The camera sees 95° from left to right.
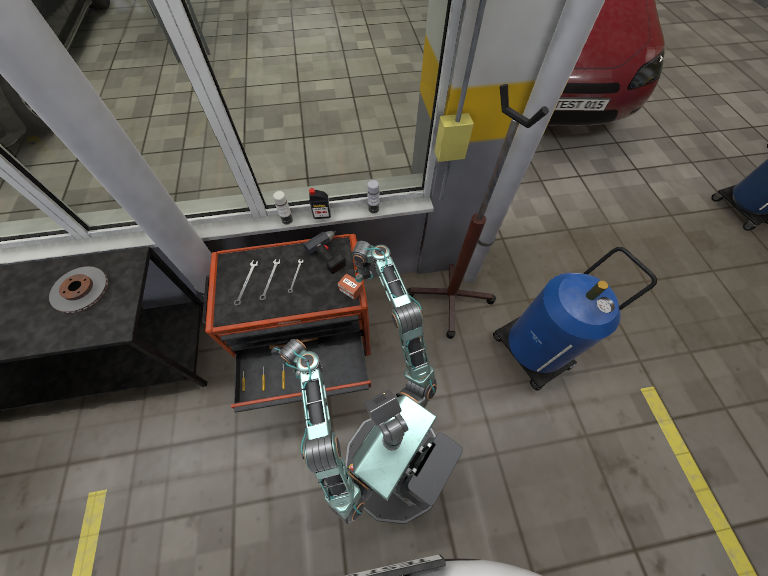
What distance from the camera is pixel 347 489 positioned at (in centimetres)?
110.3

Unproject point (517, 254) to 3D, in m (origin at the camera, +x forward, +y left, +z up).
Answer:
(2.959, -1.118, 0.281)

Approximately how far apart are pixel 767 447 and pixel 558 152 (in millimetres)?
2822

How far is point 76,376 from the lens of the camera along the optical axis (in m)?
2.214

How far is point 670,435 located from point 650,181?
238.7cm

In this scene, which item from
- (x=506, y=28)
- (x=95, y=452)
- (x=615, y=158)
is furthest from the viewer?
(x=615, y=158)

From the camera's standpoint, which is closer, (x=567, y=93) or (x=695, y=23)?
(x=567, y=93)

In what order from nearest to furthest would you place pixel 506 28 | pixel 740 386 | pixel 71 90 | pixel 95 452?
1. pixel 71 90
2. pixel 506 28
3. pixel 95 452
4. pixel 740 386

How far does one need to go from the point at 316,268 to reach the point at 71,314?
120.1cm

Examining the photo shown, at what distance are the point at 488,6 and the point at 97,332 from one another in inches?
85.37

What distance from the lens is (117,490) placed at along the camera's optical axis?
208.5 cm

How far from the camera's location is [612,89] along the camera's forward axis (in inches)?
122.19

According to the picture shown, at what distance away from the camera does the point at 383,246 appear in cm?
133.5

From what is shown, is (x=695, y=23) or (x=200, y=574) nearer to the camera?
(x=200, y=574)

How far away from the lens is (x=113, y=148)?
1.290m

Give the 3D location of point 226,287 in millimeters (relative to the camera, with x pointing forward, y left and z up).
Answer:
(1790, 798, 3)

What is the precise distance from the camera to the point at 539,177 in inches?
134.29

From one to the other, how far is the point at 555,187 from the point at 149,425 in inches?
148.95

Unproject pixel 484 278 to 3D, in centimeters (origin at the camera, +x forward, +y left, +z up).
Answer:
(283.9, -80.7, 7.6)

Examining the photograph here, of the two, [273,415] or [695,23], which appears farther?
[695,23]

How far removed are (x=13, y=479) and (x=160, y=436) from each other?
2.729ft

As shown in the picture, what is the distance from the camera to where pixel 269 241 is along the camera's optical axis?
223.0 cm

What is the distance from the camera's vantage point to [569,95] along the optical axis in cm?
312.1
